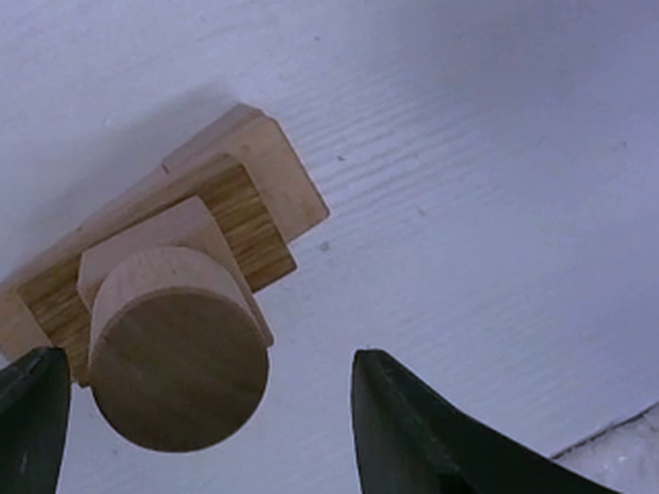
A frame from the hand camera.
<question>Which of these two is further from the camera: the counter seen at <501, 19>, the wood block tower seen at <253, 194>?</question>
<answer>The counter sits farther back.</answer>
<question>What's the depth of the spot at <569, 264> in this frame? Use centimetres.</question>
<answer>27.8cm or so.</answer>
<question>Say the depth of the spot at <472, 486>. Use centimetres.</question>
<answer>The camera is 8.3cm from the spot at <472, 486>.</answer>
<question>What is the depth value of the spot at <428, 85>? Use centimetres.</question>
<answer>Maybe 25.1cm.</answer>
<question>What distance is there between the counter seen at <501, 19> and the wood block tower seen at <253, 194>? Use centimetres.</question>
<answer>About 11.1cm, straight-line.</answer>
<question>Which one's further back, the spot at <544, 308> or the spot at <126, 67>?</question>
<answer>The more distant is the spot at <544, 308>.</answer>
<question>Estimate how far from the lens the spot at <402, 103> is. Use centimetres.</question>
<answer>Approximately 25.0cm.</answer>
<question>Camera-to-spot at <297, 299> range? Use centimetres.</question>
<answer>25.6cm, roughly.</answer>
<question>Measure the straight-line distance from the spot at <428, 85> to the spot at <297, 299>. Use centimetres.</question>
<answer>Estimated: 7.8cm.</answer>
